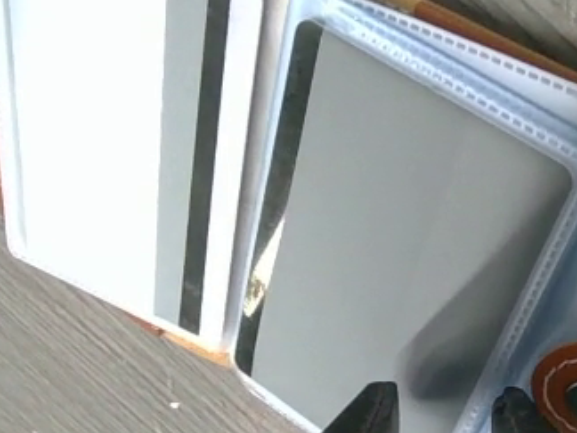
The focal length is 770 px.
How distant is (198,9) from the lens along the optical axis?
0.481ft

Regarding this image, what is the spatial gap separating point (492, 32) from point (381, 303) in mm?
53

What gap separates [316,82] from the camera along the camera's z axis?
0.135 meters

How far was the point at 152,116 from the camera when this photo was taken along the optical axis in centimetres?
16.3

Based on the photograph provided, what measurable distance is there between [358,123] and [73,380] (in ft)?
0.503

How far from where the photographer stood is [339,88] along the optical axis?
133 mm

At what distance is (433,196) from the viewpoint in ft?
0.422

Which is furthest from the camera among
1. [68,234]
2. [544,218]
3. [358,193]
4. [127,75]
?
[68,234]

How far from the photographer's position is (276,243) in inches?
6.20

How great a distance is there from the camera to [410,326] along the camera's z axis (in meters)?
0.143

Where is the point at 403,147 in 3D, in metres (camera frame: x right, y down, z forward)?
(0.019, -0.011, 0.129)

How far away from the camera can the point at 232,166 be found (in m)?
0.158

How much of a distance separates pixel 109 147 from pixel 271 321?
0.161 feet

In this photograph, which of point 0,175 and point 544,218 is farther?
point 0,175

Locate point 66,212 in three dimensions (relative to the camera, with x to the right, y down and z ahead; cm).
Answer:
(-4.9, 0.0, 19.1)

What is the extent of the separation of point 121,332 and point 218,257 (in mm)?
64

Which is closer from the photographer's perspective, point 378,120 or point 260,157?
point 378,120

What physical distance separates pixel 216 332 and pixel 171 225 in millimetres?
27

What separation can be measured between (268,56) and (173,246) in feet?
0.175

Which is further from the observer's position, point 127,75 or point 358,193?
point 127,75

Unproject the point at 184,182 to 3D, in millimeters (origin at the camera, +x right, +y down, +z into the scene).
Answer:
(-20, -6, 167)

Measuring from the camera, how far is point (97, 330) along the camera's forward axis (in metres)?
0.229

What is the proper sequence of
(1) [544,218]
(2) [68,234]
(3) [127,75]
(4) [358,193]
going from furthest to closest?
(2) [68,234] → (3) [127,75] → (4) [358,193] → (1) [544,218]
